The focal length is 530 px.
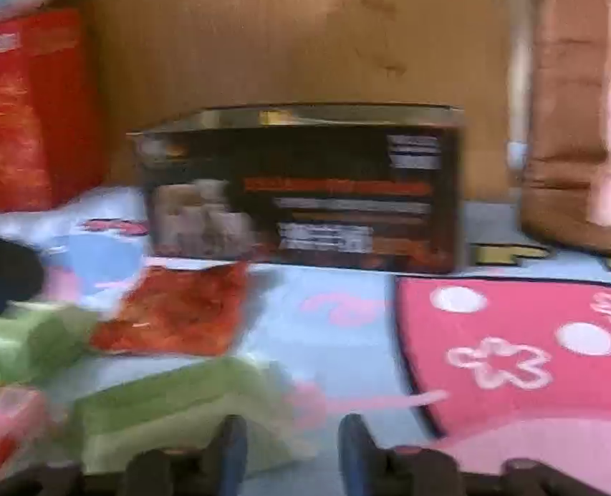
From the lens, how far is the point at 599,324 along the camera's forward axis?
0.227m

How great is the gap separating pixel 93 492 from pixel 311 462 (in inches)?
3.98

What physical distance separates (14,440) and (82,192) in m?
0.398

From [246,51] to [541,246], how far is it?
0.310 m

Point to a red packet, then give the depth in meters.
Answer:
(179, 311), 0.256 meters

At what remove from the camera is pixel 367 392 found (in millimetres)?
200

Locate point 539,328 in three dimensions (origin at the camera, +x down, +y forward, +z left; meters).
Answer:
(0.036, 0.230, -0.109)

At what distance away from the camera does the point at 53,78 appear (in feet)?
1.513

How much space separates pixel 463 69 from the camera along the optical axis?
42.1cm

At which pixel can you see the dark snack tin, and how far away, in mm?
(304, 186), 293 mm

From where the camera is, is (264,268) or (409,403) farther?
(264,268)

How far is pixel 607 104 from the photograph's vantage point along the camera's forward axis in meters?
0.337

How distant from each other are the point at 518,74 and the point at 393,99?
113 mm

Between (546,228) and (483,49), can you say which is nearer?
(546,228)

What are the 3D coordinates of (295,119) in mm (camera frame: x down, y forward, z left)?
(-97, 392, 7)

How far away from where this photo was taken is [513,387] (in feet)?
0.633

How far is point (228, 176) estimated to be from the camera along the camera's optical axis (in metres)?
0.305

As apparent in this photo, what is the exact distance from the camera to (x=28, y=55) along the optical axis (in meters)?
0.422

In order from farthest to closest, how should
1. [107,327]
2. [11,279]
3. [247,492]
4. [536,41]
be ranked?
[536,41], [107,327], [247,492], [11,279]
